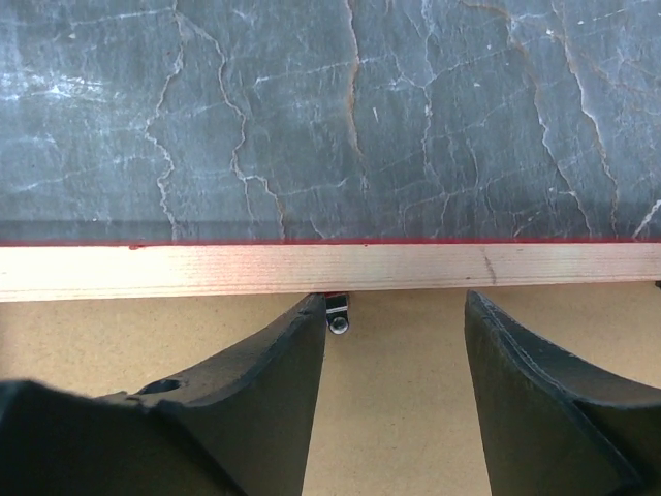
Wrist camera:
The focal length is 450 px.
1. Is the pale wooden rail located at [9, 273] sitting left or right of the fingertips?
Confirmed: left.
